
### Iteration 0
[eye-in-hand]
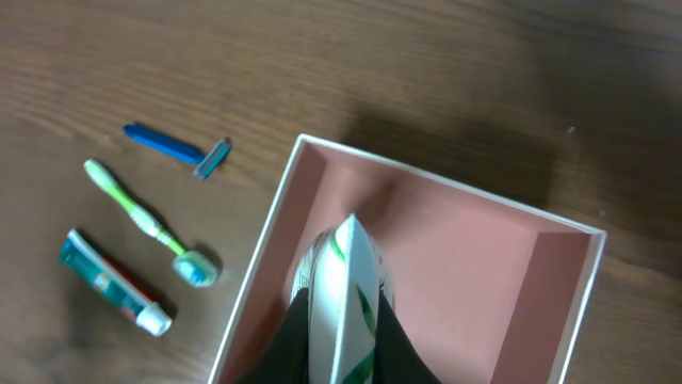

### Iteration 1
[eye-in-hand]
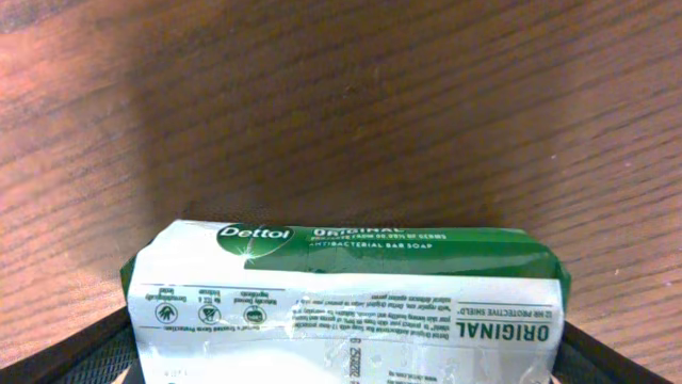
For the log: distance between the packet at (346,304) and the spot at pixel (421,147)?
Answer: 1.6 inches
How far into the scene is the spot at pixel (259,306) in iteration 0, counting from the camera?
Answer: 10.1 inches
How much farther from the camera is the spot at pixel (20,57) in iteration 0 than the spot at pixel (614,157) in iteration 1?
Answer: 12.0 inches
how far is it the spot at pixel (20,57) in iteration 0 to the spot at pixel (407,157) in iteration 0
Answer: 17.5 inches
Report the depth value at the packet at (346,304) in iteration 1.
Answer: 2.6 inches
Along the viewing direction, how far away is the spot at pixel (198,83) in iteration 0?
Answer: 13.7 inches
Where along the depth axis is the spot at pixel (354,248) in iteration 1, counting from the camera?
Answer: 2.8 inches
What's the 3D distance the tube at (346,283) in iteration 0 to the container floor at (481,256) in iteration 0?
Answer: 9.7 inches
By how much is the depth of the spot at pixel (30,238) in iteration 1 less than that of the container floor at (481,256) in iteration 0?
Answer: 7.5 inches
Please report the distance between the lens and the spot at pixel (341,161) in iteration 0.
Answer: 11.0 inches
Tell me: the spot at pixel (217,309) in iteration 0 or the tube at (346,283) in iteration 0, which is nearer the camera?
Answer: The tube at (346,283) in iteration 0
